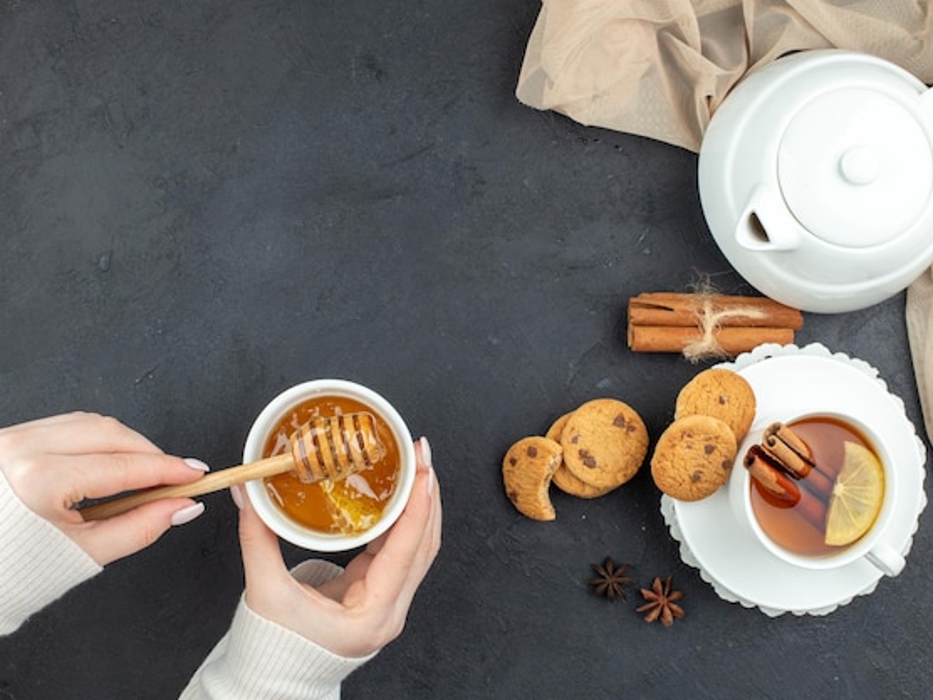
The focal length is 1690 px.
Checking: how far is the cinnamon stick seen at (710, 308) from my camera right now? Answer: 96.4 cm
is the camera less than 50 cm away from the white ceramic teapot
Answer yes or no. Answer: no
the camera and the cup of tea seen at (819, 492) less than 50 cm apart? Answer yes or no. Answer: no
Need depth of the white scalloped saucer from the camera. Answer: 93.9 cm
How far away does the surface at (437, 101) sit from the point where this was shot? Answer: 97.9 cm
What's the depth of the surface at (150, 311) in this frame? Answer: 97.0 cm
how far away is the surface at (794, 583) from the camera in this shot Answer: 93.7 cm
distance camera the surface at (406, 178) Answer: 97.8 cm
